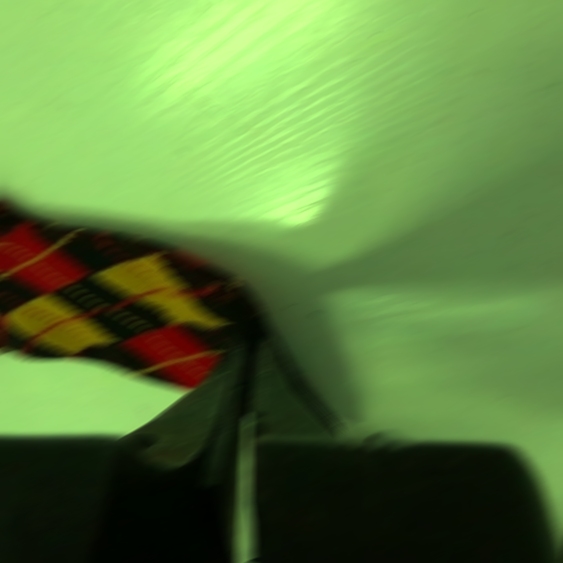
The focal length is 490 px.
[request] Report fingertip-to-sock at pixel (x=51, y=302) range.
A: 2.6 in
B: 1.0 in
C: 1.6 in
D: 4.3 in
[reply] D: 4.3 in
